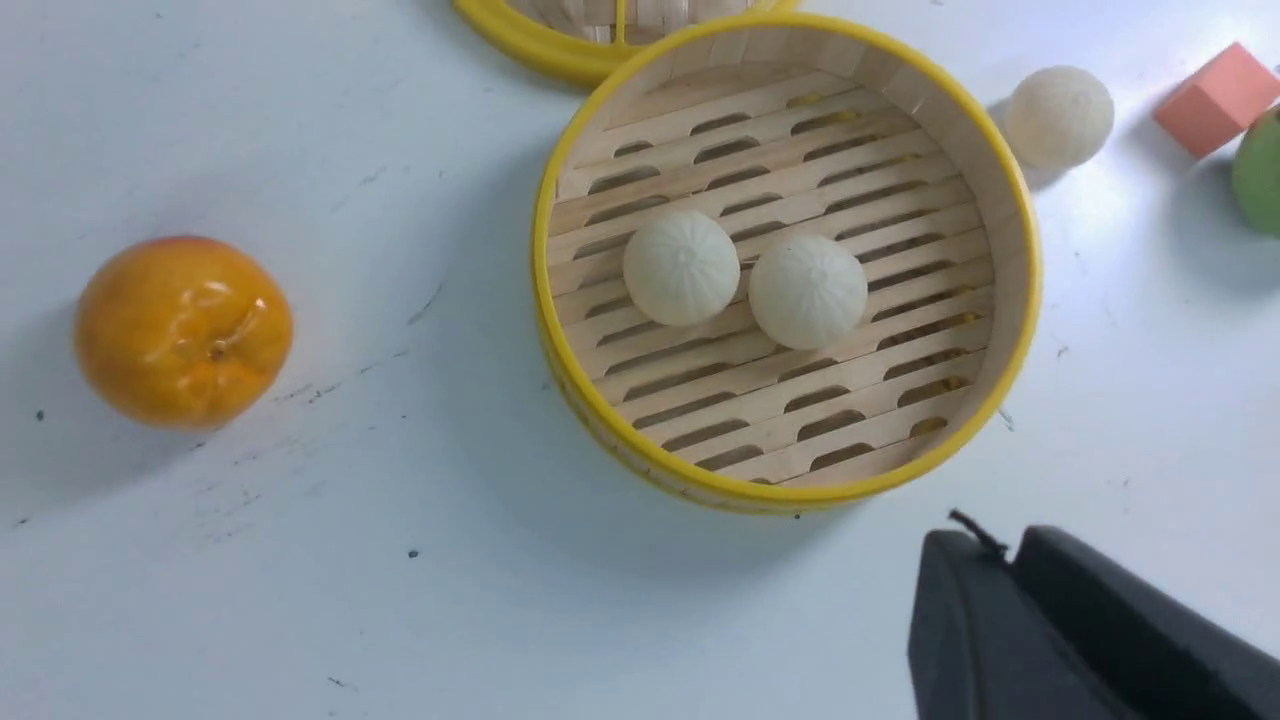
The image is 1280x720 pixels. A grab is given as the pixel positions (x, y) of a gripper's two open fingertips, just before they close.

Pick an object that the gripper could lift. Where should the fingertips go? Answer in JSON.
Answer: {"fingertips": [[673, 202], [688, 355]]}

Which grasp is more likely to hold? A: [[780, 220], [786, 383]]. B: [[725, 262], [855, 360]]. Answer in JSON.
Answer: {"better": "A", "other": "blocked"}

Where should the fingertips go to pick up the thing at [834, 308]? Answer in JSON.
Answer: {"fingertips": [[792, 214], [806, 390]]}

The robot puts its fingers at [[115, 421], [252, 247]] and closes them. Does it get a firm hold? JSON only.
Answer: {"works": true}

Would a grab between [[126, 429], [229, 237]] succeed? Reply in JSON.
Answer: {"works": true}

